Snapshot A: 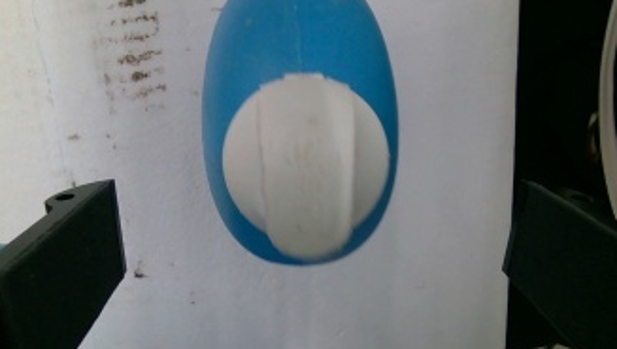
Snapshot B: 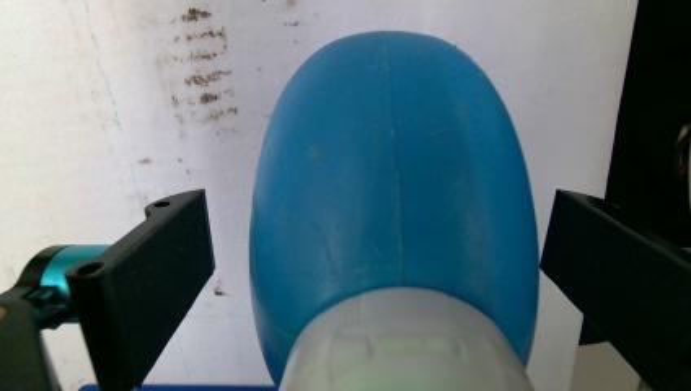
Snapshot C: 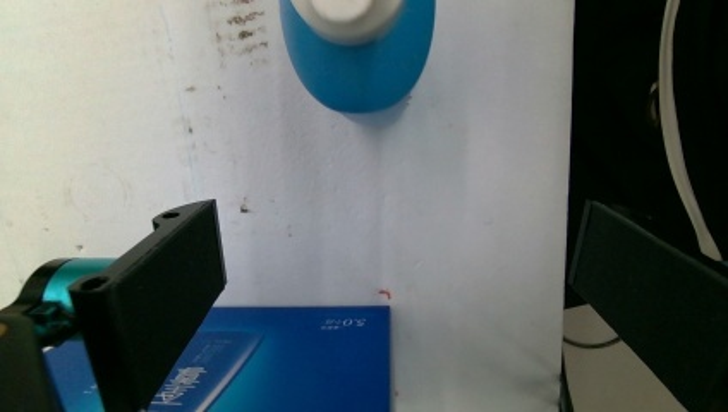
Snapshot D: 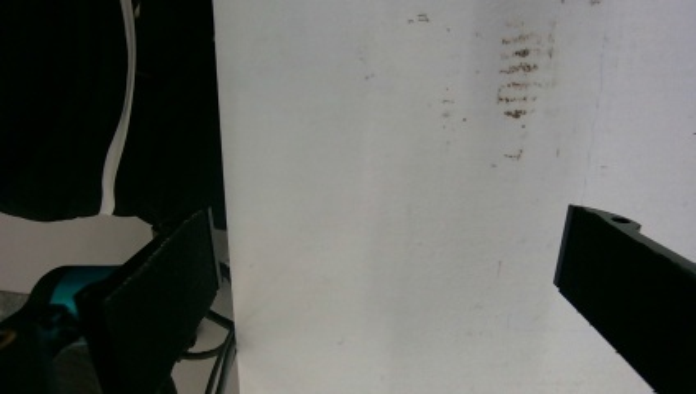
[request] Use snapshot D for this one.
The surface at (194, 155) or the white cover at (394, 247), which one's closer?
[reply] the white cover at (394, 247)
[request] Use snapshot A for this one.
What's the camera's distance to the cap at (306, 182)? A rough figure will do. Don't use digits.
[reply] three inches
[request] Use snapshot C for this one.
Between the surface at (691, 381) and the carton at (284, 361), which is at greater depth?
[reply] the carton at (284, 361)
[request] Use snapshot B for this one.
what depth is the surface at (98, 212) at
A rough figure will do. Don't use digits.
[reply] nine inches
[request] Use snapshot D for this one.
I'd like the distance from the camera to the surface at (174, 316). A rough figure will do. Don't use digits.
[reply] three inches
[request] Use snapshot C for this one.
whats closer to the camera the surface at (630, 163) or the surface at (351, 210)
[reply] the surface at (351, 210)
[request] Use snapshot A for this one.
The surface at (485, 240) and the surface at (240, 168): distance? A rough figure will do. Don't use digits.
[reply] ten inches
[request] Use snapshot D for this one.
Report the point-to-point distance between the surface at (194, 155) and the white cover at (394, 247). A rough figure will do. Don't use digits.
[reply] ten inches
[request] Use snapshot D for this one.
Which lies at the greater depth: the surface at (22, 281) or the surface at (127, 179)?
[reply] the surface at (22, 281)
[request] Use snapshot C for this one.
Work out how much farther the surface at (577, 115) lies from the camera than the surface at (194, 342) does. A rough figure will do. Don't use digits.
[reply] four inches
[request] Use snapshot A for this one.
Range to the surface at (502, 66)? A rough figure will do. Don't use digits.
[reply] eleven inches
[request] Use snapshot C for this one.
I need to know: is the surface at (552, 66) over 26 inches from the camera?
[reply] no
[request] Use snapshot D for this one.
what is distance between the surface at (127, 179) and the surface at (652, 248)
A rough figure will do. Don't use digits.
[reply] eighteen inches
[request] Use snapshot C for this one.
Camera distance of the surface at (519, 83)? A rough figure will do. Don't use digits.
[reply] eleven inches
